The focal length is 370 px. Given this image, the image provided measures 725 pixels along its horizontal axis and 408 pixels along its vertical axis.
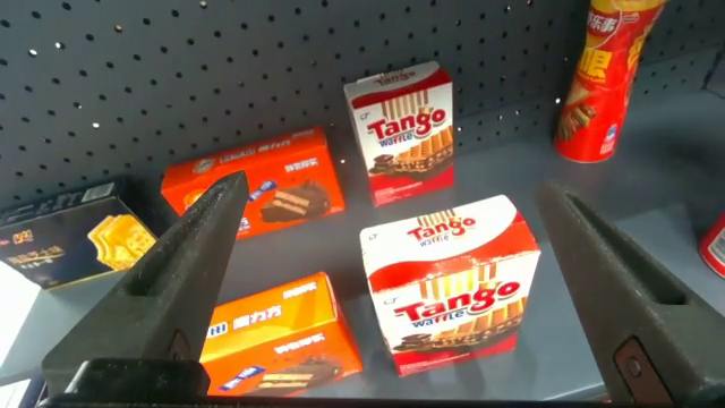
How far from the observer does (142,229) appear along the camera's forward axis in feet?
1.340

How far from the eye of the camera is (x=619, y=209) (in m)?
0.385

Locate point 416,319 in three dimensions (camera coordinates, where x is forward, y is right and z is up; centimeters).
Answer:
(23.4, 3.3, -6.9)

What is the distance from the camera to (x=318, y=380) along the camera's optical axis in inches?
11.77

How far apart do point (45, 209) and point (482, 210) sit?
16.76 inches

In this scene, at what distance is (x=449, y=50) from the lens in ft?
1.262

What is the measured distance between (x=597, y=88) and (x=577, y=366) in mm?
259

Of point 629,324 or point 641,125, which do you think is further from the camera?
point 641,125

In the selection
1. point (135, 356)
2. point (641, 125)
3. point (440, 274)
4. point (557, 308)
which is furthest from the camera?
point (641, 125)

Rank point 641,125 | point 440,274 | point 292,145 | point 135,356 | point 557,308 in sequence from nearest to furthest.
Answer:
point 135,356
point 440,274
point 557,308
point 292,145
point 641,125

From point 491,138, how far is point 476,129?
2.8 cm

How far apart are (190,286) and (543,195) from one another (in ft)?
0.346

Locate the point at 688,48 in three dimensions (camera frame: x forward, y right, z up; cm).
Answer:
(45.5, 39.6, 19.8)

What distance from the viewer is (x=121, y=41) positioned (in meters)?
0.315

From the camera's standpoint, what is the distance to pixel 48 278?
43.5 cm

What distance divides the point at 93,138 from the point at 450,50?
370 millimetres

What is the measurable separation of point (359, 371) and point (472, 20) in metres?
0.346

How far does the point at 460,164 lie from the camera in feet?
1.530

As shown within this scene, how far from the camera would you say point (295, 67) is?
366 millimetres

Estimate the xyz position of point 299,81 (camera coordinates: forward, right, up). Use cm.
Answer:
(37.6, -6.4, 13.0)

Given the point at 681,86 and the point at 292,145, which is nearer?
the point at 292,145

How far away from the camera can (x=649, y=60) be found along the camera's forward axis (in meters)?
0.458

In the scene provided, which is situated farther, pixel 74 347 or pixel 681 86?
pixel 681 86
